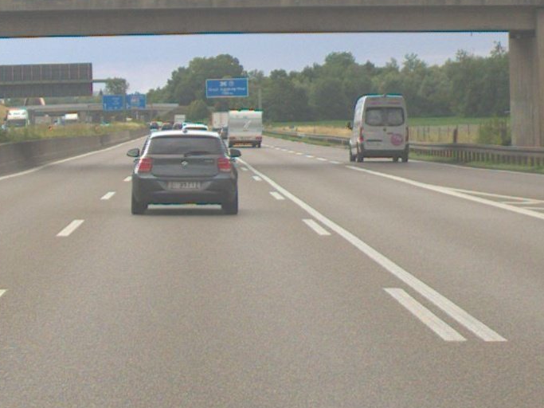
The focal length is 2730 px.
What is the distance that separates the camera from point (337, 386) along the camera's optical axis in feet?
51.4

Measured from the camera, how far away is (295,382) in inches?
632

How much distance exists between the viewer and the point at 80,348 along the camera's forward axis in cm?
1841

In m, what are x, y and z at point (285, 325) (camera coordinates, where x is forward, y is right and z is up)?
(20.27, 0.10, -0.89)

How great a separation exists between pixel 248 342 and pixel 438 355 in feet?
5.30

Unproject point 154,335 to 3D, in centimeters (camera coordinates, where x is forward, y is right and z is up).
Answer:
(1932, -83, -93)

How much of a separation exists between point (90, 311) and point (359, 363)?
5330 millimetres

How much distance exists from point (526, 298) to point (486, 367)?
693 cm

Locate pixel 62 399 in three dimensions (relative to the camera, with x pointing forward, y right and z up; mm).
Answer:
(15018, -1153, -1067)

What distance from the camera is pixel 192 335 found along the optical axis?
19.3 m

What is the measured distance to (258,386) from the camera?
1569cm

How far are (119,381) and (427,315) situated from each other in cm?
572

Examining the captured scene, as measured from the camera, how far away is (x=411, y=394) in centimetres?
1530

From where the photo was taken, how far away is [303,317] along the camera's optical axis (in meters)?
21.3

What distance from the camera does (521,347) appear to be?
729 inches

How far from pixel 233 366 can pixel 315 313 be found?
478 cm

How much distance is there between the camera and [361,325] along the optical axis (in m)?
20.4
